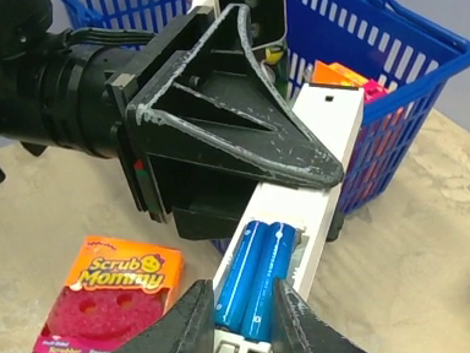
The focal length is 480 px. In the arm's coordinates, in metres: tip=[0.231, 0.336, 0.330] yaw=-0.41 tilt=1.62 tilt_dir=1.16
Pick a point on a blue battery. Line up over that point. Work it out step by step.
Blue battery: at (280, 237)
Going straight down, the gripper lands at: (241, 296)
Error right in the image: about 0.014 m
Error up in the image: about 0.023 m
Image right, in the arm's axes = (cos(yaw), sin(yaw)) = (cos(-0.41), sin(-0.41)) = (0.917, -0.399)
Image up, in the arm's axes = (-sin(yaw), cos(yaw)) = (0.399, 0.917)
Move = error right * image right + error up * image up = 0.014 * (0.917, -0.399) + 0.023 * (0.399, 0.917) = (0.022, 0.016) m
Target = tip + move = (0.231, 0.336) + (0.022, 0.016) = (0.253, 0.352) m
Distance to move = sqrt(0.022^2 + 0.016^2) = 0.027 m
Lined up to begin with (within 0.02 m)? 0.027 >= 0.02, so no
